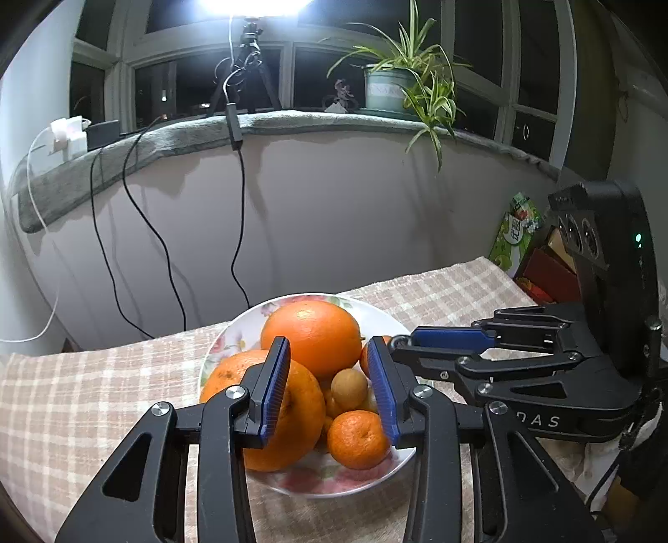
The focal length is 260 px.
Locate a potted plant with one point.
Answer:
(401, 84)

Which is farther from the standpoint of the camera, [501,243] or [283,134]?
[501,243]

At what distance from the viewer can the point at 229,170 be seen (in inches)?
12.87

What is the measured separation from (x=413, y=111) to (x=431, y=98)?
0.153 m

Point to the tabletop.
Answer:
(84, 389)

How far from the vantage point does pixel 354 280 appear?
553 mm

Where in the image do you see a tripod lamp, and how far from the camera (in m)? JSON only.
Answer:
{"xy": [246, 67], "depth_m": 0.288}

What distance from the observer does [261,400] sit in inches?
3.02

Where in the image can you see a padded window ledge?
[292, 121]

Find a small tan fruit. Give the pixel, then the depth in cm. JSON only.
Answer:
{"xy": [350, 389], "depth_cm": 15.5}

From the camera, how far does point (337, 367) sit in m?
0.171

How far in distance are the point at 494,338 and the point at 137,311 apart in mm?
529

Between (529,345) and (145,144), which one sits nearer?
(529,345)

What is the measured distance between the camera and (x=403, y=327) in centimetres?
21.7

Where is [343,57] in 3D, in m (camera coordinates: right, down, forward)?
(0.028, -0.428, 0.362)

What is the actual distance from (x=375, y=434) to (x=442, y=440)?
0.084 metres

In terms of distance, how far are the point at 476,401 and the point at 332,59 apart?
125.2cm

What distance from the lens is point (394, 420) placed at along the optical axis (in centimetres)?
7.1

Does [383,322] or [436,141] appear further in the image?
[436,141]

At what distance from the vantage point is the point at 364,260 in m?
0.531

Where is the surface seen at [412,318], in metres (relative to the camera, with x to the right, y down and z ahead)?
(0.093, 0.045, 0.275)

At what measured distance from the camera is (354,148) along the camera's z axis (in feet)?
1.240

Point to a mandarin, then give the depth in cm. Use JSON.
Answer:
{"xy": [358, 439], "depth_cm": 12.3}
